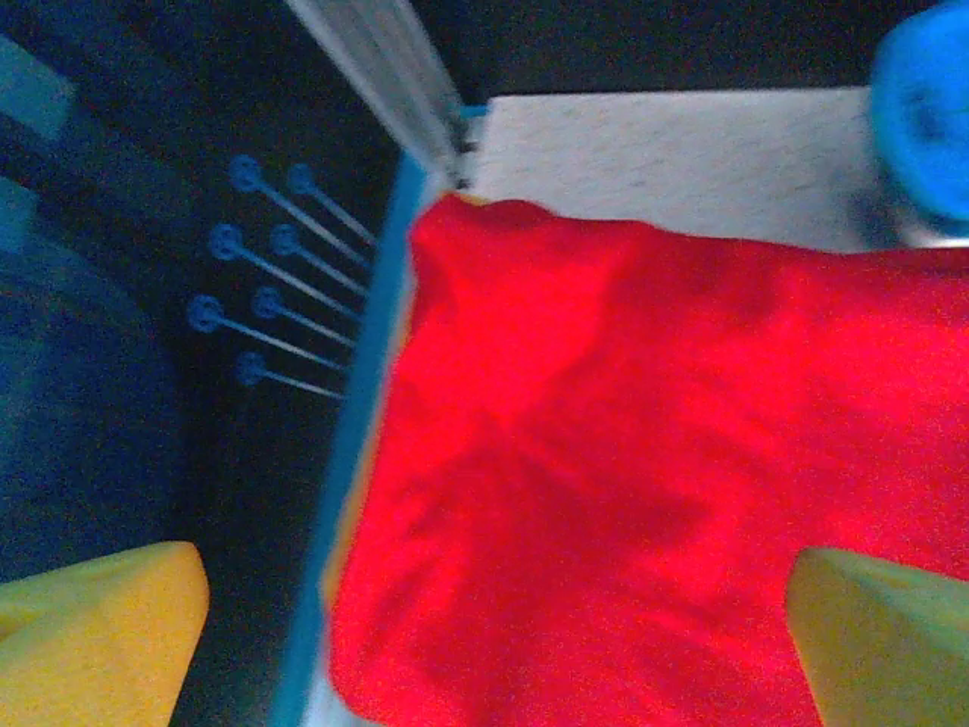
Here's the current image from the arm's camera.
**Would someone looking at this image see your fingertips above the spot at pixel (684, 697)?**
Yes.

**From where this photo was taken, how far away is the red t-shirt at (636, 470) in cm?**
19.5 cm.

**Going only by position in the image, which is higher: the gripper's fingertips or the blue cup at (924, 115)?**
The blue cup at (924, 115).

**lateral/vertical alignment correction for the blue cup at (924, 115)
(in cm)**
16.6 cm to the right and 5.5 cm up.

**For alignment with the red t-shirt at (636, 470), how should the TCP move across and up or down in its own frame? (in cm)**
4.7 cm to the right and 4.7 cm down.

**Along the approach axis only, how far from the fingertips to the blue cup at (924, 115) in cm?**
18.1 cm.

